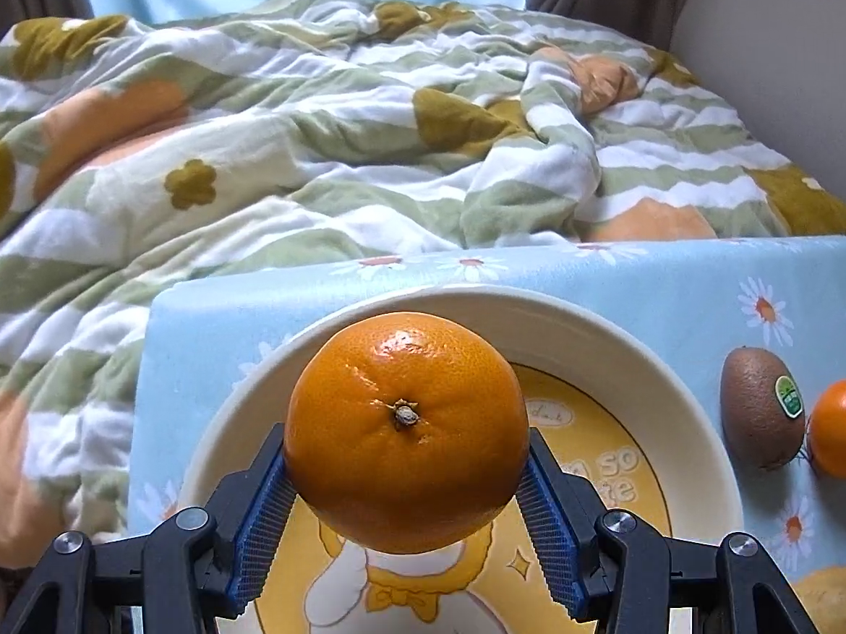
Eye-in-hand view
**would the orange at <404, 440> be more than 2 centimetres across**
Yep

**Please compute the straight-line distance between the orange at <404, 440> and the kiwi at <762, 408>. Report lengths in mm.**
176 millimetres

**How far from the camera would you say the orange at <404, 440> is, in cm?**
8.1 centimetres

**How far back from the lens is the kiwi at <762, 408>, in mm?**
152 millimetres

